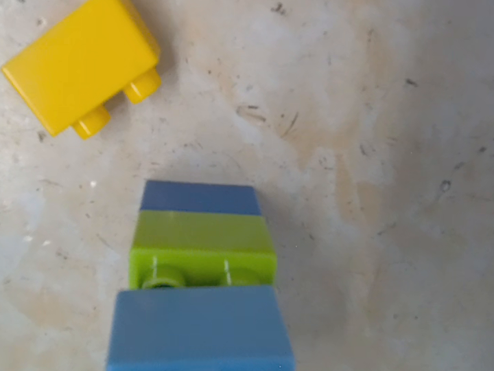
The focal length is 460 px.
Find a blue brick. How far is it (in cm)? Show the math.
Position in the image: (168, 196)
Edge pixels: (142, 195), (257, 200)
Apparent size = sqrt((257 - 142)^2 + (200 - 195)^2) = 115 px
Real size: about 3.1 cm
Distance = focal length * real size / apparent size = 460 * 3.1 / 115 = 12.4 cm
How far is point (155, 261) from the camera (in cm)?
10.2
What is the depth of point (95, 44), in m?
0.104
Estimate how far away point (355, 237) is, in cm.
13.9
